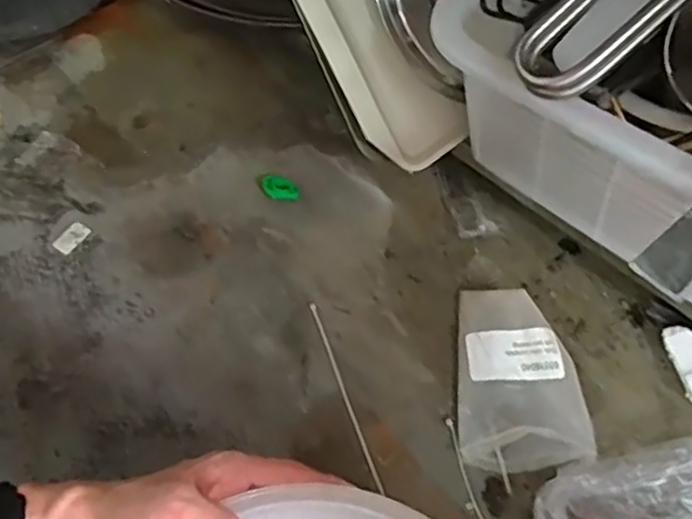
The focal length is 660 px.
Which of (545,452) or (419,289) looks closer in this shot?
(545,452)

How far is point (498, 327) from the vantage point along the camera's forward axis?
680mm

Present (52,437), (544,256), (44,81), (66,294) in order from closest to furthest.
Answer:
(52,437) < (66,294) < (544,256) < (44,81)

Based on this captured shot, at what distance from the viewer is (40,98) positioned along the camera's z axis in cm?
82.5

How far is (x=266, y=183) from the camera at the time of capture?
76.8cm

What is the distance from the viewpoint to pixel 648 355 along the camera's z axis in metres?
0.701

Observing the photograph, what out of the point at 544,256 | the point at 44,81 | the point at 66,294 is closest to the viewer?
the point at 66,294

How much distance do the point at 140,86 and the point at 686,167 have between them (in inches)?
25.83

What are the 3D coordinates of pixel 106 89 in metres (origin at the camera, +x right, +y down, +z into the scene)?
(-0.325, -0.230, 0.845)

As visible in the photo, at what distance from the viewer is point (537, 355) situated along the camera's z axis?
2.151 ft

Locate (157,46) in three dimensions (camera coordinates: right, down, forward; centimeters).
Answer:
(-26.6, -30.0, 88.0)

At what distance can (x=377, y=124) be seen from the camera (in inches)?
27.81

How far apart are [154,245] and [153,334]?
11.1 centimetres

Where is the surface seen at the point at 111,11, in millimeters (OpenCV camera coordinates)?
(-346, -365, 910)

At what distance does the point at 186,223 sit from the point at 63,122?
240 mm

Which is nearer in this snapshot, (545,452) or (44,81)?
(545,452)

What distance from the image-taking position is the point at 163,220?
2.444ft

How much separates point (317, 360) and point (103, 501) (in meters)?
0.286

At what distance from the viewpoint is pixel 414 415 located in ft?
2.139

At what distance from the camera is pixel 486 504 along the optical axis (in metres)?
0.624

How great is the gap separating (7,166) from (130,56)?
8.92 inches

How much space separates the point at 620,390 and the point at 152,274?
0.491 metres

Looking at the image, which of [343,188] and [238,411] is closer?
[238,411]
